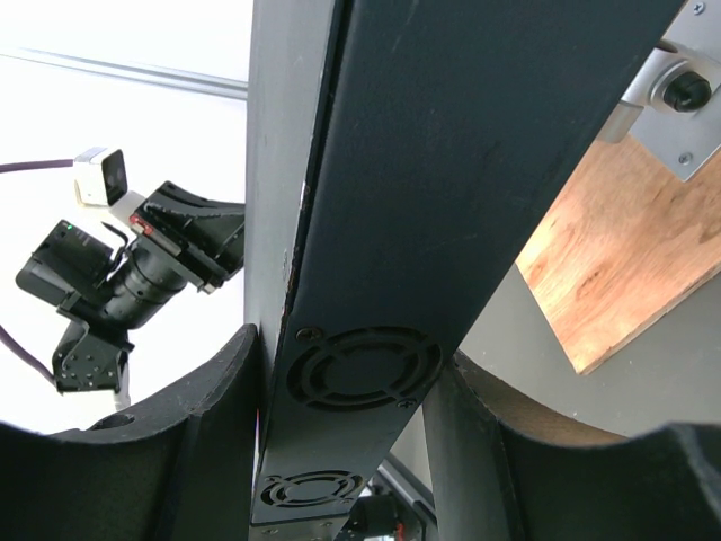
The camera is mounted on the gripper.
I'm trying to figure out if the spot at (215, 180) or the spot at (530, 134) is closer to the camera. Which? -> It's the spot at (530, 134).
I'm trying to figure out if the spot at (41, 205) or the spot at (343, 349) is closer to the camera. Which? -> It's the spot at (343, 349).
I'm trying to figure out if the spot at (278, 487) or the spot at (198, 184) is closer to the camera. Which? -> It's the spot at (278, 487).
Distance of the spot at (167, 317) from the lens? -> Depth: 914 millimetres.
